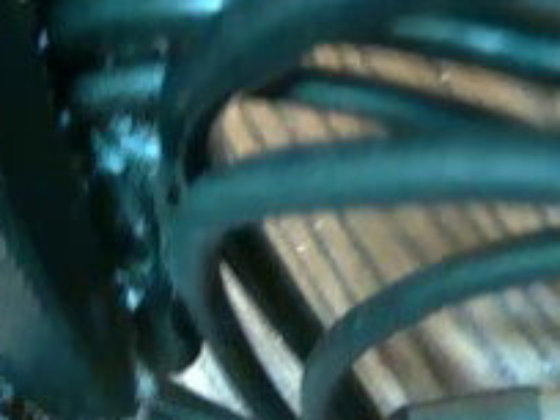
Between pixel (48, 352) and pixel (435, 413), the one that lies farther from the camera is pixel (435, 413).
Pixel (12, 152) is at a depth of 0.065 m.
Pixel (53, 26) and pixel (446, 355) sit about 0.104 m from each other.
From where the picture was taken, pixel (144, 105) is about 0.072 m away.
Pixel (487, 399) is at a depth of 0.148 m.
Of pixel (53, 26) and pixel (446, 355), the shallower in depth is pixel (53, 26).
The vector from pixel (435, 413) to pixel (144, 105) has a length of 0.096 m.
